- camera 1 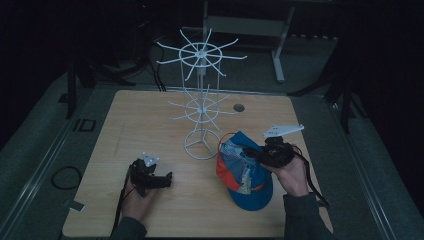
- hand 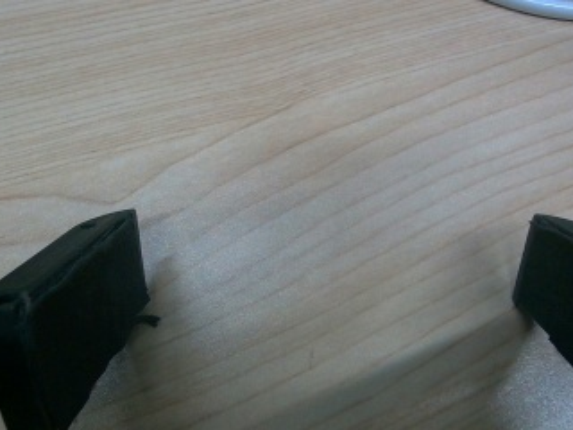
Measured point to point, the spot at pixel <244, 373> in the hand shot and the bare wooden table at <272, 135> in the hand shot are 3 in apart.
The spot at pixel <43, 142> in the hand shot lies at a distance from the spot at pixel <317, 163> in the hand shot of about 3 in.
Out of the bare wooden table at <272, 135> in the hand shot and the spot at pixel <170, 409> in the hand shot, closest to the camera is the spot at pixel <170, 409> in the hand shot.
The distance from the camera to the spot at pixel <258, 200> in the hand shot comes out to 5 in.
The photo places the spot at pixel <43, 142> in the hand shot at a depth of 5 in.
